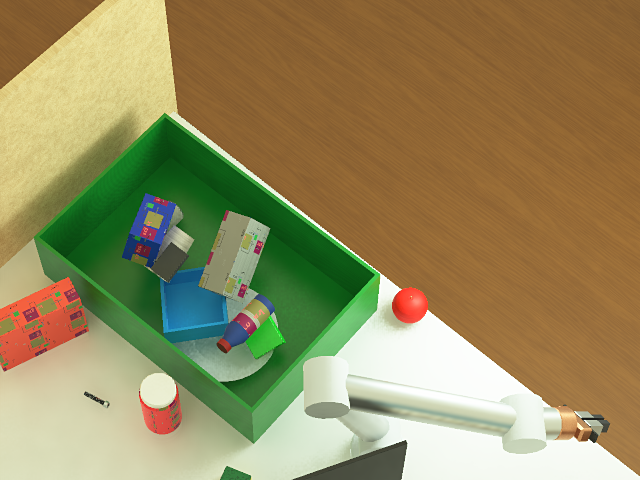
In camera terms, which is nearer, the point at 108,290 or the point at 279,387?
the point at 279,387

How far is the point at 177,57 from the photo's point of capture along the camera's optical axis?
4.556 metres

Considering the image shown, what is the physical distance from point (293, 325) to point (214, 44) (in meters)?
1.334

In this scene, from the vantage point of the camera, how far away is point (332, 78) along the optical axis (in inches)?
178.35

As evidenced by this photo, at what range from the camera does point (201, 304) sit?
3.456 meters

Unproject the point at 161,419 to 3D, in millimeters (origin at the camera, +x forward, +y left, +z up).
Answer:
(3290, 318, -360)

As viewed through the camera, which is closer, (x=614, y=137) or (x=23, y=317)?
(x=23, y=317)

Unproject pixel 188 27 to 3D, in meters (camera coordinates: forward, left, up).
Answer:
(4.603, 0.369, 0.597)

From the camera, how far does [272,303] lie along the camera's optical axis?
3509 millimetres

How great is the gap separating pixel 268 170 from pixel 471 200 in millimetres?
547

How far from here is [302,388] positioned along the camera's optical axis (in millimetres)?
3405

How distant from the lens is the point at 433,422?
307.9cm

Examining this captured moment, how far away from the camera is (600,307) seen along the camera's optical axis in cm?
421.3

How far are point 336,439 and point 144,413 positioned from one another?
398 mm

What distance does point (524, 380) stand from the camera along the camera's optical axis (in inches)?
162.01

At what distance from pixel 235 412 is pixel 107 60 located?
76.1cm
